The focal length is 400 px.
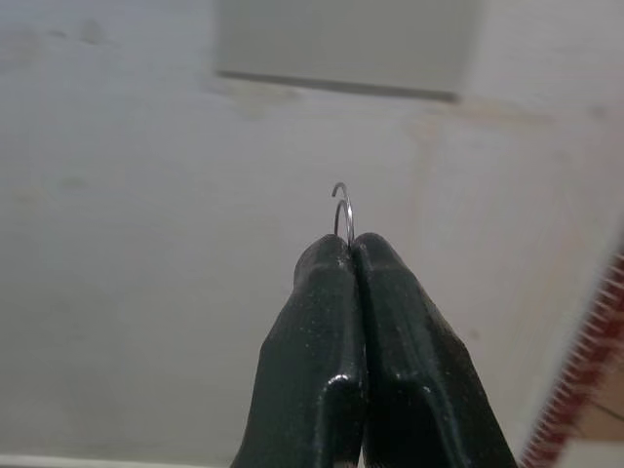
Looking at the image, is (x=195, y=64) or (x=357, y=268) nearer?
(x=357, y=268)

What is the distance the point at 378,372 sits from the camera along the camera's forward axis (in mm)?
60

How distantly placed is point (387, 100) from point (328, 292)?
0.459 metres

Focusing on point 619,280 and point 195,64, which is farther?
point 619,280

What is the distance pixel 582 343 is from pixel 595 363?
0.040 m

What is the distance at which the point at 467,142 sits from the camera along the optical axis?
0.505 meters

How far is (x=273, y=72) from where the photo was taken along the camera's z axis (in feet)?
1.571

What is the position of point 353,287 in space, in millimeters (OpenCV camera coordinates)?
(8, 11, 73)

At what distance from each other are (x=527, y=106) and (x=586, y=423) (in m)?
0.563

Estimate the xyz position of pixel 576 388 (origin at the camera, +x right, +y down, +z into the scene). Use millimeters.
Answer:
(449, 273, 662)

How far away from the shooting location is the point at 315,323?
0.063 m

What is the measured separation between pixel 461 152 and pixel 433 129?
50mm

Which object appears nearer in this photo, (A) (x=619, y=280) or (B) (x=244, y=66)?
(B) (x=244, y=66)

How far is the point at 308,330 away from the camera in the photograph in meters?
0.062

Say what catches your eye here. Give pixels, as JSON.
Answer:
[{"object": "keys", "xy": [344, 210]}]

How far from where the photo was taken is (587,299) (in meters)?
0.595

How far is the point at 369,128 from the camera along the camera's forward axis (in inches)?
19.75

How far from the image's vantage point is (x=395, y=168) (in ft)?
1.709
